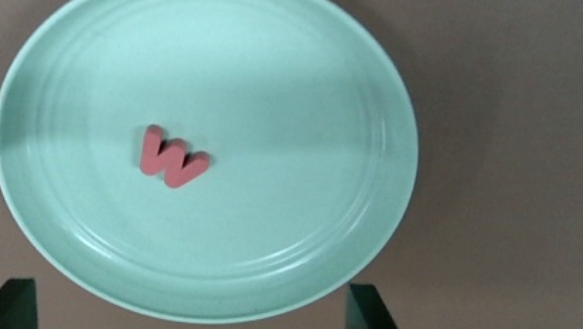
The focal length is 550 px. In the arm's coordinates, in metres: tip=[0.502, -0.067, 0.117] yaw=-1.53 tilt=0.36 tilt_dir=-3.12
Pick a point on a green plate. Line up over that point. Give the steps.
Green plate: at (229, 57)
Spot straight below the gripper: (207, 126)
Error right in the image ≈ 0.012 m
Error up in the image ≈ 0.038 m
Image right, in the arm's axes = (cos(yaw), sin(yaw)) = (cos(-1.53), sin(-1.53)) = (0.041, -0.999)
Image up, in the arm's axes = (-sin(yaw), cos(yaw)) = (0.999, 0.041)
Move = error right × image right + error up × image up = 0.012 × (0.041, -0.999) + 0.038 × (0.999, 0.041) = (0.038, -0.010) m
Target = tip + move = (0.502, -0.067) + (0.038, -0.010) = (0.540, -0.077) m
Distance to move = √(0.038² + (-0.010)²) = 0.039 m
Lined up before moving (within 0.02 m)? 0.039 ≥ 0.02, so no
